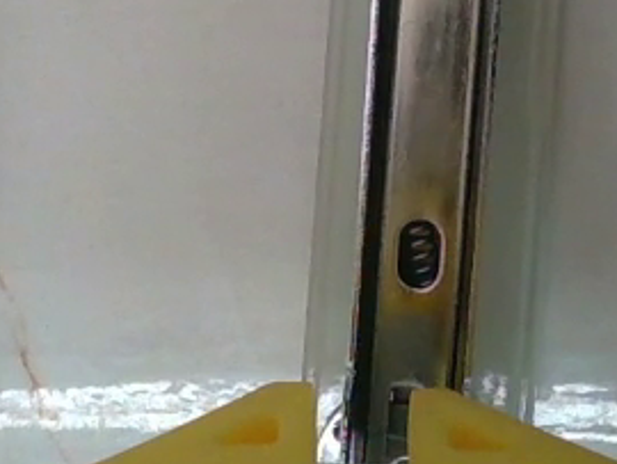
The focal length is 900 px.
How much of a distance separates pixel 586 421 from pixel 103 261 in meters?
0.082

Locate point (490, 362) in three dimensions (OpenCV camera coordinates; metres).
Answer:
(0.029, 0.020, 0.144)

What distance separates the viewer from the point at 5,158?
15.4cm

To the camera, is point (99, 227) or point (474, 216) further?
point (99, 227)

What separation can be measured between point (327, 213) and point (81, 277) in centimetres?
4.5

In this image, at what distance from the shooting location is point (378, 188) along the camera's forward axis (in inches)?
4.68

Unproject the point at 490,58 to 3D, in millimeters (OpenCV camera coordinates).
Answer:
(24, -22, 114)

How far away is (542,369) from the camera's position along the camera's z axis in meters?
0.142

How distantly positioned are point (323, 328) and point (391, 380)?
2.8 cm

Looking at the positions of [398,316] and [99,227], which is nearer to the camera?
[398,316]

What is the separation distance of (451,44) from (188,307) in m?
0.066

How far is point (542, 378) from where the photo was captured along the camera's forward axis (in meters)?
0.143

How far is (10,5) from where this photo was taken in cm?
14.7

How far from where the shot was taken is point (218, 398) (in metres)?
0.157

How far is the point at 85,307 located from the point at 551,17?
9.1 centimetres

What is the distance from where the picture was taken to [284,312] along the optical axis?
0.150 metres

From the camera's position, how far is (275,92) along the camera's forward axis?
140mm

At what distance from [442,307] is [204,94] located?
52 millimetres

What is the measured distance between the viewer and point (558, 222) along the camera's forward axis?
5.34 inches

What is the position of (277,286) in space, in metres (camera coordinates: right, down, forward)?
(-0.005, 0.009, 0.149)
